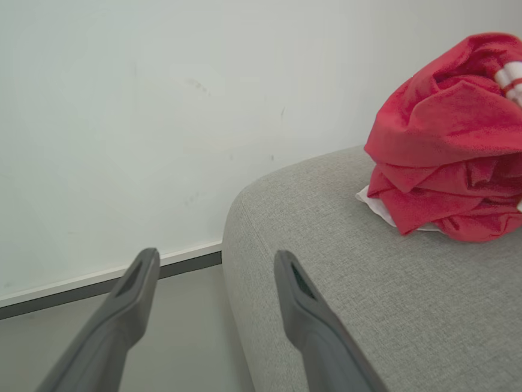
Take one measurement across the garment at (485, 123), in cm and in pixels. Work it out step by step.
Physical size ≈ 12.8 cm
Edge pixels: (473, 240), (495, 33)
Size in the image = sqrt((495 - 473)^2 + (240 - 33)^2) = 208 px
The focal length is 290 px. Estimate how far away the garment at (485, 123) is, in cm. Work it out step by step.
Distance = focal length * physical size / size in the image = 290 * 12.8 / 208 = 17.8 cm
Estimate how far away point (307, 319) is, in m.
0.079
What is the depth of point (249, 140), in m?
0.611
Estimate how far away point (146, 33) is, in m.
0.482
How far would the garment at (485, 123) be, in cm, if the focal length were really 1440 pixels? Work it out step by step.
Distance = focal length * physical size / size in the image = 1440 * 12.8 / 208 = 88.6 cm
